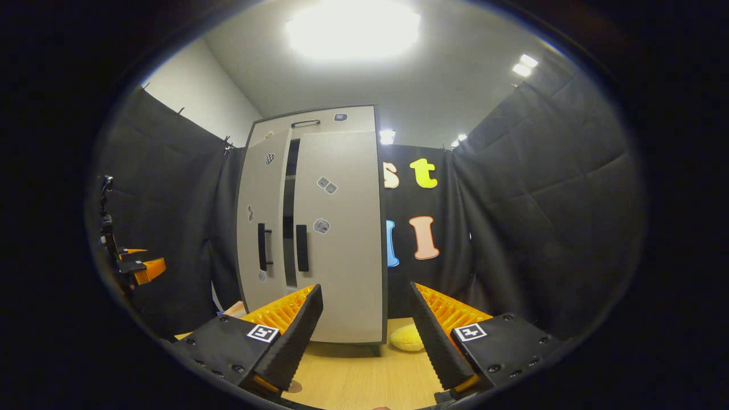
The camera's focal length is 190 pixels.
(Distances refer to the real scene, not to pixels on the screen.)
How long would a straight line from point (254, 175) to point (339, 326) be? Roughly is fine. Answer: 64 centimeters.
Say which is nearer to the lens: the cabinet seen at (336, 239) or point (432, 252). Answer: The cabinet seen at (336, 239).
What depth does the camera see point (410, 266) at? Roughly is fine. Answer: 101 centimeters.
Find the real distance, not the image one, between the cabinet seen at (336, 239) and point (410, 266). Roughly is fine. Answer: 70 centimeters.
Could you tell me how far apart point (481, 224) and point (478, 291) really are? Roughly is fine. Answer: 49 centimeters.
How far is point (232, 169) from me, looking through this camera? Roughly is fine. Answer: 116 centimeters.
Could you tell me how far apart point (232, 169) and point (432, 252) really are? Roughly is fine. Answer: 164 centimeters.
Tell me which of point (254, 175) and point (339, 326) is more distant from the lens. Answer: Point (254, 175).
